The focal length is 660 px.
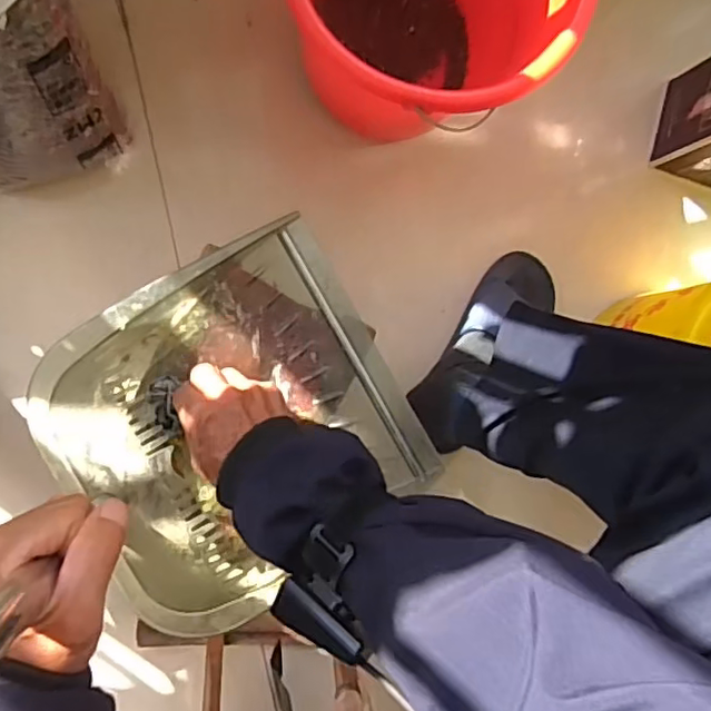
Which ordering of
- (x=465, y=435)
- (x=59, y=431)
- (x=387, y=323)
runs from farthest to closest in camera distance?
1. (x=387, y=323)
2. (x=465, y=435)
3. (x=59, y=431)

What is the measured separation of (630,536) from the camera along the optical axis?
454 millimetres

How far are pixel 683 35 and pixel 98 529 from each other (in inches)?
35.56

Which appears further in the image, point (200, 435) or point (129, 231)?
point (129, 231)

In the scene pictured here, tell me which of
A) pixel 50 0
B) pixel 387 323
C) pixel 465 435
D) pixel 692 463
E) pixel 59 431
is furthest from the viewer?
pixel 387 323

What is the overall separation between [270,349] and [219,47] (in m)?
0.405

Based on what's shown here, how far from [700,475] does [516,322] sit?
268 mm

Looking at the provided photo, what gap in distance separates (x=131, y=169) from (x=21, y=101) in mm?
170

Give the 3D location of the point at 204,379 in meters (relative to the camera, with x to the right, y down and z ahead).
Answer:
(-0.119, 0.018, 0.516)

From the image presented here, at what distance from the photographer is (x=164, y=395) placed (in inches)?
21.34

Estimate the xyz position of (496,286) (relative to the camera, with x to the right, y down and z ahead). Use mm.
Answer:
(160, -81, 769)

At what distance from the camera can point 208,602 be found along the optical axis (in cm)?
48.8

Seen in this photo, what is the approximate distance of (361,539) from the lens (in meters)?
0.420

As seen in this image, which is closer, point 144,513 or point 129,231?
point 144,513

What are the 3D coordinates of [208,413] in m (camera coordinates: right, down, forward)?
(-0.109, 0.042, 0.485)

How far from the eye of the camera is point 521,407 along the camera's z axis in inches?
23.26

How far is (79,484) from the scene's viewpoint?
0.476 meters

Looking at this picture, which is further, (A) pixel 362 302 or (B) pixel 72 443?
(A) pixel 362 302

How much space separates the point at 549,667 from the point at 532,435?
28.8 cm

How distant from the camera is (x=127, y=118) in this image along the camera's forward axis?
72.3 cm

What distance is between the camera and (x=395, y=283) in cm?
79.7

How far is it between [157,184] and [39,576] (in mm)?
530

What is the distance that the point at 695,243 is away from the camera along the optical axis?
0.862m
